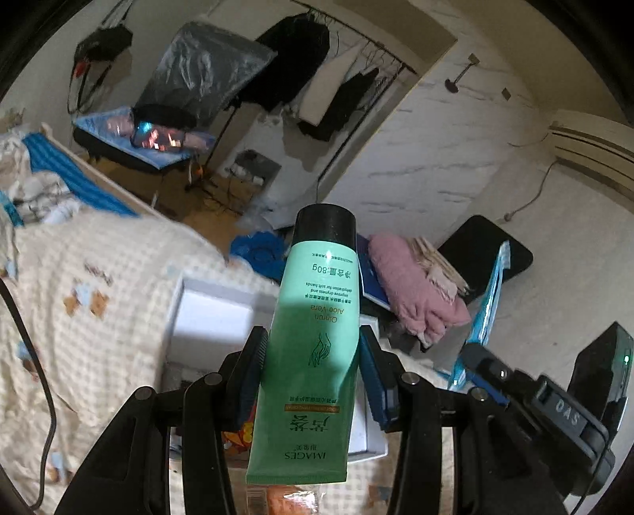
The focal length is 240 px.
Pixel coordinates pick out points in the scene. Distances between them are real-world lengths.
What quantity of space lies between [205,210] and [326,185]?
0.737 metres

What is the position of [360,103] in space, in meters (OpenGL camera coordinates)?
(0.267, 0.896, -1.059)

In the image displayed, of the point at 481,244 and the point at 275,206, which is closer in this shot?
the point at 481,244

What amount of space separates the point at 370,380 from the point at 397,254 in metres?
0.753

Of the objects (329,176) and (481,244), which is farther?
(329,176)

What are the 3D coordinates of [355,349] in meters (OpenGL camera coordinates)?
(0.019, -0.033, -0.098)

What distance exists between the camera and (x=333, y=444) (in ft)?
0.241

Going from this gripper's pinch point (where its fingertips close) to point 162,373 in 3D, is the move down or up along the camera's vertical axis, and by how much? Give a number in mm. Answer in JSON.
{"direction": "down", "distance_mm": 65}

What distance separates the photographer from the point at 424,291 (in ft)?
2.132

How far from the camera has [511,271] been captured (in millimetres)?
684

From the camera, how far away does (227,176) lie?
1352 mm

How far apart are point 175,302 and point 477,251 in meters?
1.071

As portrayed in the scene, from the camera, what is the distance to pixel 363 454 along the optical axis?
233 millimetres

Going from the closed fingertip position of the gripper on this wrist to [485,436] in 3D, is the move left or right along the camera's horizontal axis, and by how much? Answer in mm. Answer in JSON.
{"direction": "right", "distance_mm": 50}

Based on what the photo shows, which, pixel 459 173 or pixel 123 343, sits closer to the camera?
pixel 123 343

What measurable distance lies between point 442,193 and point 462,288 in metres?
0.628

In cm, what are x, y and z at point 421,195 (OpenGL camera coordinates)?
(57.5, 39.6, -113.8)

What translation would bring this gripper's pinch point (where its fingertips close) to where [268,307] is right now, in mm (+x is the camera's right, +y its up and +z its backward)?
(-51, -9, -160)

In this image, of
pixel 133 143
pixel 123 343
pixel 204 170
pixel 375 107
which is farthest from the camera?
pixel 204 170

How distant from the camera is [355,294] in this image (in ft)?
0.355

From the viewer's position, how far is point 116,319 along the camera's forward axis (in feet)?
0.675

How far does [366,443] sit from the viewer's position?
254mm

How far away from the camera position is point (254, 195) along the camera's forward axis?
4.816 feet

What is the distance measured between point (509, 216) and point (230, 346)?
1192mm

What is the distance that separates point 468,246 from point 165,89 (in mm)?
1465

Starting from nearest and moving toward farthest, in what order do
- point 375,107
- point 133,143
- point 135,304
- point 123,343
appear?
point 123,343 < point 135,304 < point 133,143 < point 375,107

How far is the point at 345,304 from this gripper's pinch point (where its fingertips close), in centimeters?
3.8
